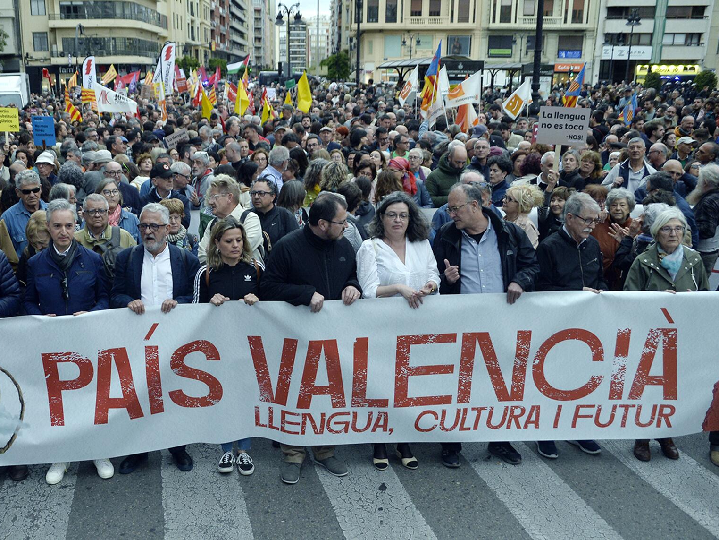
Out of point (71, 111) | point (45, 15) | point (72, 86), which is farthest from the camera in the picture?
point (45, 15)

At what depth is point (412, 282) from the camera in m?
4.75

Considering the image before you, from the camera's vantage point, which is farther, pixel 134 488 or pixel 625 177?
pixel 625 177

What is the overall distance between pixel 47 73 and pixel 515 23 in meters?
54.6

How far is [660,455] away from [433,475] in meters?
1.62

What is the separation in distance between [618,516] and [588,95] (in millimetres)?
34409

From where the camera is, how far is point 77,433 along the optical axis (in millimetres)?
4595

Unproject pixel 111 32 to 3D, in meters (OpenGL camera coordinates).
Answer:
(-24.83, 23.67, -71.31)

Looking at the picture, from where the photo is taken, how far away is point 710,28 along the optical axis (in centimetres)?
6069

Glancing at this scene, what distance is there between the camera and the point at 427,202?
8324mm

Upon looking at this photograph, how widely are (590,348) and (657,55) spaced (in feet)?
255

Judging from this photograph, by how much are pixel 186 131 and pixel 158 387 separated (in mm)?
9039

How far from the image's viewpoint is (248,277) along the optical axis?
4718 mm

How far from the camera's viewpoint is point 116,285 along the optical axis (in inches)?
188

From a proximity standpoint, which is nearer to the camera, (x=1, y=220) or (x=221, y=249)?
(x=221, y=249)

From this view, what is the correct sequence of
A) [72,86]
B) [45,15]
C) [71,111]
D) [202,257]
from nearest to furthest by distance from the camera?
1. [202,257]
2. [71,111]
3. [72,86]
4. [45,15]

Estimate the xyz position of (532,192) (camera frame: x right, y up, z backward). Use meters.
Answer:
(1.53, 0.69, -6.46)

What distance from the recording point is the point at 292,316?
182 inches

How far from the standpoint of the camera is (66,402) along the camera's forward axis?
457 cm

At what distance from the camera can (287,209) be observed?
652cm

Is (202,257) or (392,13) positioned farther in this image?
(392,13)

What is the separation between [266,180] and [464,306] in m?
2.35

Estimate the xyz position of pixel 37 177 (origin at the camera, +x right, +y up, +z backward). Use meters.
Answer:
(-2.94, 0.85, -6.50)
